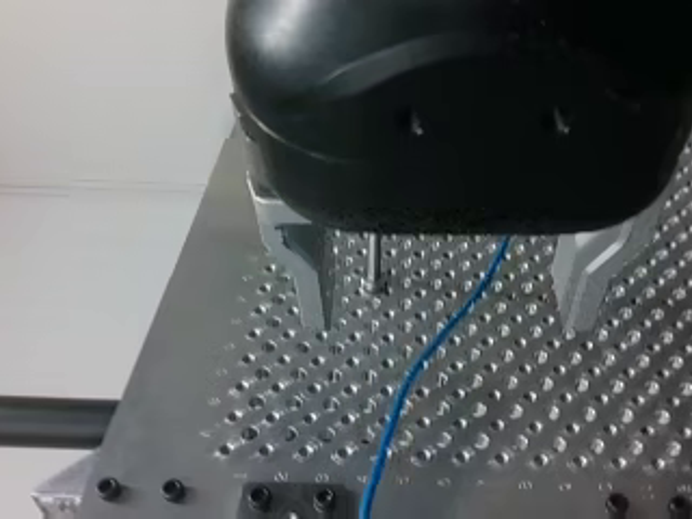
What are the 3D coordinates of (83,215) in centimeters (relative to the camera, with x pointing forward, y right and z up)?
(164.4, -63.0, 10.6)

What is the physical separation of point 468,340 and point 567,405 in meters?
0.069

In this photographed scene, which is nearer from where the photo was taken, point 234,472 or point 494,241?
point 234,472

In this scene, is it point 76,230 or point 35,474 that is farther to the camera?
point 76,230

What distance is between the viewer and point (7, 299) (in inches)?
56.45

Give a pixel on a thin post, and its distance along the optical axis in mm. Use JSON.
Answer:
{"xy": [375, 264], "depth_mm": 420}

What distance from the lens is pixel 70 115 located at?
1.553 m

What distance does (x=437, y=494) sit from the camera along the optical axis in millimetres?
317

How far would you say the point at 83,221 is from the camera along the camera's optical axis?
5.332 ft

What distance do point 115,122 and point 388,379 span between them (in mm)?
1360

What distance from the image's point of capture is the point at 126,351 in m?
1.323

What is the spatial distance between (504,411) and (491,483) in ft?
0.148

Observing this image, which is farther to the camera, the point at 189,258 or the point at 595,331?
the point at 189,258

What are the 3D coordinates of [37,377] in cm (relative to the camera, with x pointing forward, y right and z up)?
(128.0, -57.5, -22.2)

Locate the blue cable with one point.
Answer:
(411, 375)

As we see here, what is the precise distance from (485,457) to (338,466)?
7.5 centimetres

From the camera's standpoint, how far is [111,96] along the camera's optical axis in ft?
4.969

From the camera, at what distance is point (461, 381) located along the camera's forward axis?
36.9 centimetres

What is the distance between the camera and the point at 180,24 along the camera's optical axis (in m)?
1.401
